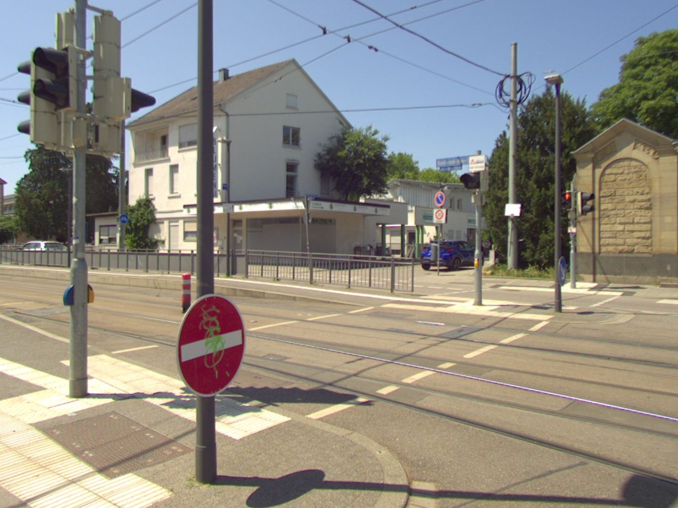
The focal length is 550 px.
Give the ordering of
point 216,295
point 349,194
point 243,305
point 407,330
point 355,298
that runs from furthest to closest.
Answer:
point 349,194 → point 216,295 → point 355,298 → point 243,305 → point 407,330

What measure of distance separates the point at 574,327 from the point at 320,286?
8254 millimetres

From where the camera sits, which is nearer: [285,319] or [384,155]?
[285,319]

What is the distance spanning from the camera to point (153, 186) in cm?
3885

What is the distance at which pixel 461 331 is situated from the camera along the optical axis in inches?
371

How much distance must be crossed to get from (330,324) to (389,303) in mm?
3494

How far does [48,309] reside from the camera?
1184 centimetres

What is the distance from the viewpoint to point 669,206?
60.8 feet

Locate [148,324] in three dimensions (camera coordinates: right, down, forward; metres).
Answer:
(-3.46, 1.25, 9.63)

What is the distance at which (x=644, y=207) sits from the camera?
1898 cm

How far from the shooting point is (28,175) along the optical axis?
54.0m

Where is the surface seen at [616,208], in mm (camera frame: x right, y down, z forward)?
(9233, -1508, 19448)

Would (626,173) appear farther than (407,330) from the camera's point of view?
Yes

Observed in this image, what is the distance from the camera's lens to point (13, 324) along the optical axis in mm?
8643

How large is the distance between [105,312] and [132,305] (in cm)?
132

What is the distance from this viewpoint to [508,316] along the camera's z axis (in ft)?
36.3

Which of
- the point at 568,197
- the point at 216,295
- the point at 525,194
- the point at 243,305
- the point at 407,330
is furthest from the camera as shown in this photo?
the point at 525,194

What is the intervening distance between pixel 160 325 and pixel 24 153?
55424 millimetres

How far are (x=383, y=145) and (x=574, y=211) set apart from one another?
19.3 metres

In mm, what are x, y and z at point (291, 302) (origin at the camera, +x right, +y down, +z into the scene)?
(-1197, 1183, 13592)

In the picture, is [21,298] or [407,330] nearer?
[407,330]

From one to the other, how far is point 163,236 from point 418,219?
20.8 meters

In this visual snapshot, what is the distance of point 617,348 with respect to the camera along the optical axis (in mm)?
8142
